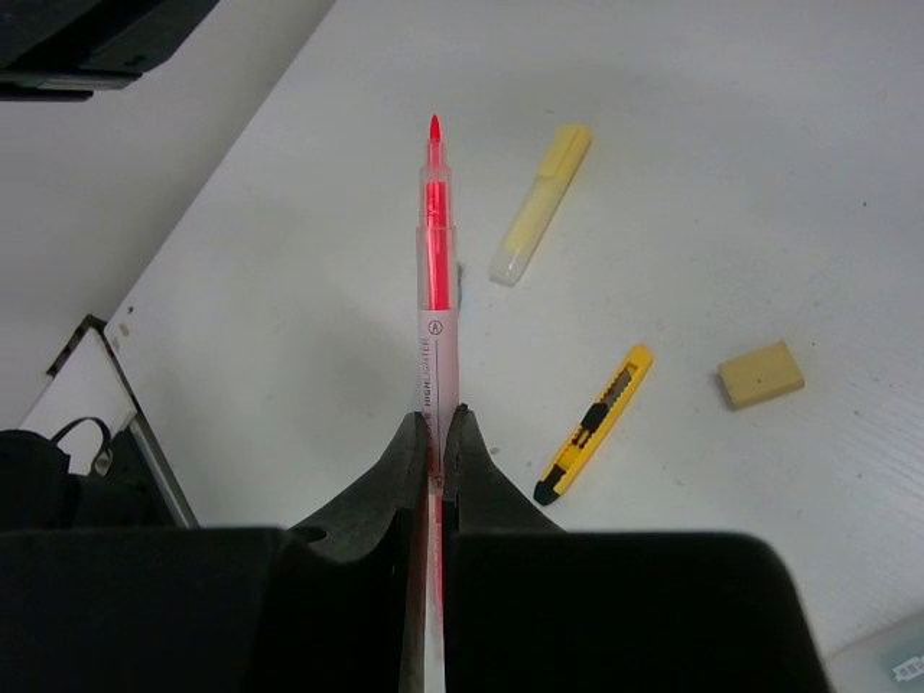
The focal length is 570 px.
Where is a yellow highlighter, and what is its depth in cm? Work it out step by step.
Pixel: (566, 152)
Endpoints: (499, 281), (579, 126)
Span in the image = sqrt((579 - 499)^2 + (281 - 126)^2) = 174 px
True span ≈ 11.7 cm
Distance = focal length * true span / span in the image = 570 * 11.7 / 174 = 38.3 cm
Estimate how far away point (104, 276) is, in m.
0.694
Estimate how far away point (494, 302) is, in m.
0.382
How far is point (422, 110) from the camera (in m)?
0.500
